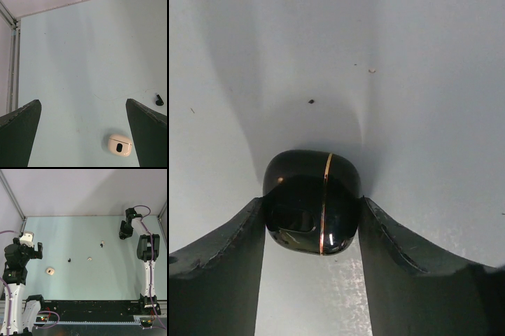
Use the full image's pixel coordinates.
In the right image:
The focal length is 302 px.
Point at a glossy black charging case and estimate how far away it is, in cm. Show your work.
Position in the image: (311, 203)
Edges: (309, 252), (313, 151)
Apparent span = √((313 − 309)² + (252 − 151)²) = 101 px
Physical span ≈ 4.7 cm
Depth = focal length × physical span ÷ apparent span = 302 × 4.7 ÷ 101 = 14.1 cm
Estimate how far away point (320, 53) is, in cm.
12.0
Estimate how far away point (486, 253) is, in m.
0.158
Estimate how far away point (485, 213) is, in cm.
14.6
